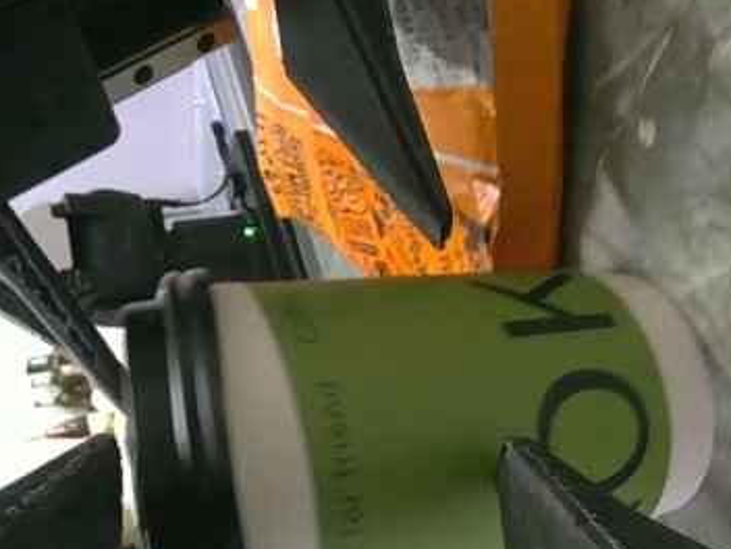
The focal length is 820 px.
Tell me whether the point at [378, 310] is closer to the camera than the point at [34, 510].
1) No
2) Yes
1
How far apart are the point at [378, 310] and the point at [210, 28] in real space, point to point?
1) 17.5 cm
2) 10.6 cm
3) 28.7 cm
2
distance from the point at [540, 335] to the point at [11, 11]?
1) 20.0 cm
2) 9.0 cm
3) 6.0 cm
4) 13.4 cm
4
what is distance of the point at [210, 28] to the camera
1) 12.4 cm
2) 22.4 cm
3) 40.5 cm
2
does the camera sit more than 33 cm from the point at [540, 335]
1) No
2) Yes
1
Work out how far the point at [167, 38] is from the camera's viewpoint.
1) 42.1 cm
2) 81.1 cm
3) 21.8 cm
3
